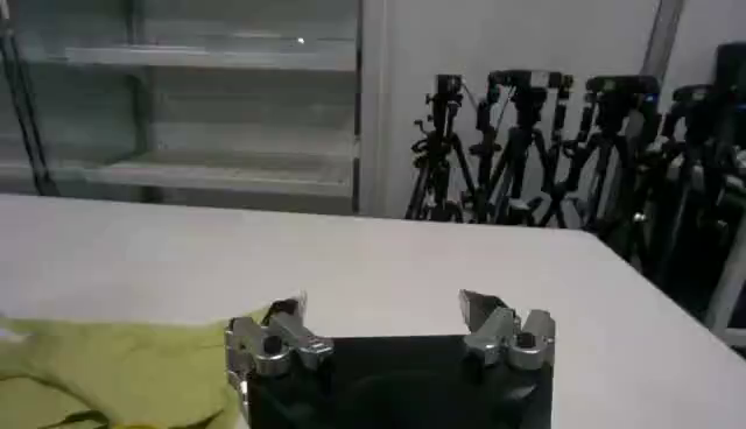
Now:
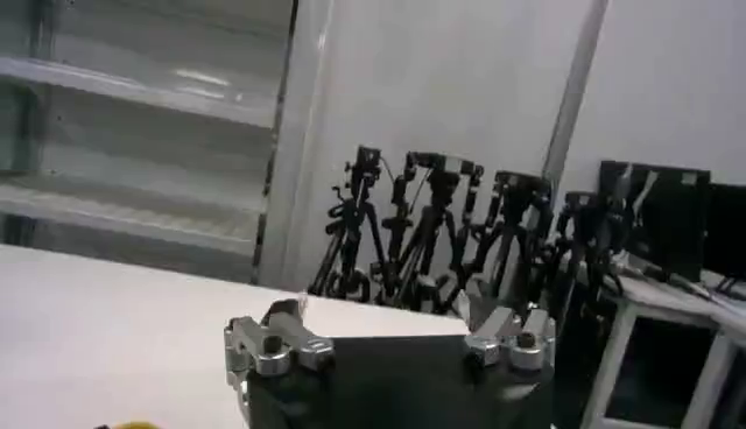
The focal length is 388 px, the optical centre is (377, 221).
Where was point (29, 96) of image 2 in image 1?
[135, 82]
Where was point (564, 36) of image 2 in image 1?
out of view
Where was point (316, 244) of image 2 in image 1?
[407, 179]
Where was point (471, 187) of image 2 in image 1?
[560, 100]
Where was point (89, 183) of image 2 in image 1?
[197, 151]
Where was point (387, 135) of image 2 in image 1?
[462, 60]
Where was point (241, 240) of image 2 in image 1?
[338, 184]
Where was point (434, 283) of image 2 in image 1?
[527, 206]
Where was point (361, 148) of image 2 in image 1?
[441, 77]
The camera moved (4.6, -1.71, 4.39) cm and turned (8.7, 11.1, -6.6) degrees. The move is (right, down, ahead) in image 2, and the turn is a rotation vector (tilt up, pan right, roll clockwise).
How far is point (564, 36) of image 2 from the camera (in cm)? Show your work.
Match in image 1: out of view, so can't triangulate
Estimated depth: about 160.1 cm
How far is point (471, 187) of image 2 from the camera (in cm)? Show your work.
Match in image 1: (560, 100)
Lens distortion: small
Without the rotation = (560, 100) rotated by (-8.7, -11.1, 6.6) degrees = (479, 184)
Disparity in x = 479 - 471 = 8 px, too small to triangulate
Estimated depth: about 136.9 cm
